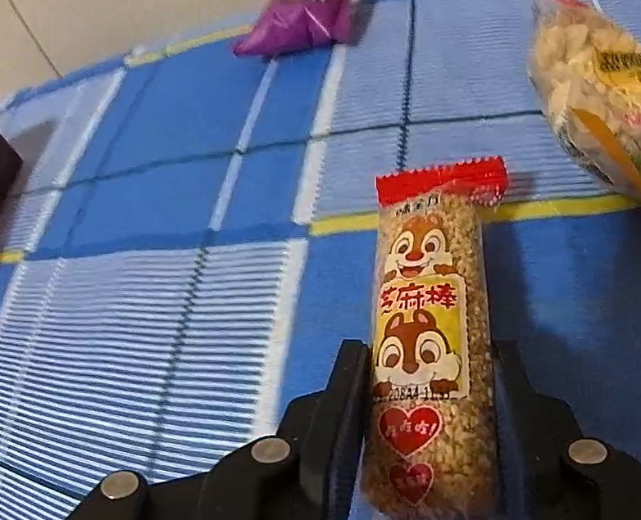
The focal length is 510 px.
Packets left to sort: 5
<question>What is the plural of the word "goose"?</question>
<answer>The plural of "goose" is "geese".</answer>
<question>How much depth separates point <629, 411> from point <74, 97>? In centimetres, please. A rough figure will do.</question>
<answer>Just about 23 cm.</answer>
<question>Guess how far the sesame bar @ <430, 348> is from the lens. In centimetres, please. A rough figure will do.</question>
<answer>I'd estimate 11 cm.</answer>
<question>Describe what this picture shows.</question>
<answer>A black gripper is positioned around a wrapped snack bar with cartoon chipmunks on it, over a blue and white checked cloth with other packets further back.</answer>
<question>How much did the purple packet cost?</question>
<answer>I can't tell from the photo what it cost.</answer>
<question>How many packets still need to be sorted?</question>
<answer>There are 5 packets left to sort.</answer>
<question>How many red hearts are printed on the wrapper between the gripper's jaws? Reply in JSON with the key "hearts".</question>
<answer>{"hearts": 2}</answer>
